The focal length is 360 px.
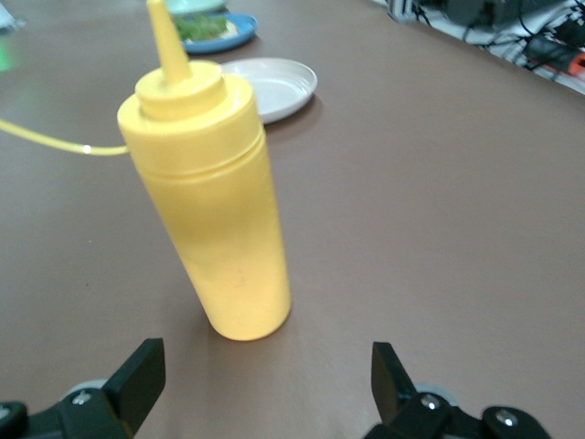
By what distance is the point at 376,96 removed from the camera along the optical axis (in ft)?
1.62

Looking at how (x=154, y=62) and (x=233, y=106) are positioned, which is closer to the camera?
(x=233, y=106)

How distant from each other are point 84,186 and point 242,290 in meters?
0.30

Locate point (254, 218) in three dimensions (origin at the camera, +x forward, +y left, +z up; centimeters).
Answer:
(17.5, 2.0, 0.1)

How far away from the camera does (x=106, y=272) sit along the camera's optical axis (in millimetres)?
304

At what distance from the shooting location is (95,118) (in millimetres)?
524

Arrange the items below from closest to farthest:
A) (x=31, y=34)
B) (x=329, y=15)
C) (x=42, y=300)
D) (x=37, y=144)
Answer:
(x=42, y=300) → (x=37, y=144) → (x=329, y=15) → (x=31, y=34)

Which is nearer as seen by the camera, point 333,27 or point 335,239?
point 335,239

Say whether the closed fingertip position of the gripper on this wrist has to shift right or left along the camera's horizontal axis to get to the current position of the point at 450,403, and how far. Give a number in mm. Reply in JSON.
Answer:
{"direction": "right", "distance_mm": 57}

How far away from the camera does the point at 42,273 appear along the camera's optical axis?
0.31 meters

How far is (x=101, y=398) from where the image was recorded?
4.24 inches

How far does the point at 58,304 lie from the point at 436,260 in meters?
0.31

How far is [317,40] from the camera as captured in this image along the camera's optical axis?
2.249 feet

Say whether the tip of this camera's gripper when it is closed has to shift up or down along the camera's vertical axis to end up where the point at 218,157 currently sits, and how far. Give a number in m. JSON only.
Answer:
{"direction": "up", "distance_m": 0.086}

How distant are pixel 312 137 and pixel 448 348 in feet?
0.93

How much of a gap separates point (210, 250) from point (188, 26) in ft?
2.36

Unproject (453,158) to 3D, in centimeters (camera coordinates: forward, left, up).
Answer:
(37.3, -16.9, 6.6)

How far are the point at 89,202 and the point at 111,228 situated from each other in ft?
0.20

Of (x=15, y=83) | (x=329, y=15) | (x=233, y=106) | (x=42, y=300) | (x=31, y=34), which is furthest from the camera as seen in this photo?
(x=31, y=34)

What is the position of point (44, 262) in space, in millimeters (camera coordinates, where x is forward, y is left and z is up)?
(319, 228, -37)

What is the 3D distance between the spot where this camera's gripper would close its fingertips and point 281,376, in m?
0.07

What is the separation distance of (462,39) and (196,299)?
2.134 feet

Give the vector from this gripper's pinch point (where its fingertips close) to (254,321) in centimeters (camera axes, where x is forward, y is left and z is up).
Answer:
(6.4, 1.5, -0.5)

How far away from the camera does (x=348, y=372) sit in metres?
0.22

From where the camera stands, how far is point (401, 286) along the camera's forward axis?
26.6 centimetres

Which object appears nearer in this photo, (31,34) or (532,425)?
(532,425)

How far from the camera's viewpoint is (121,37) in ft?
2.73
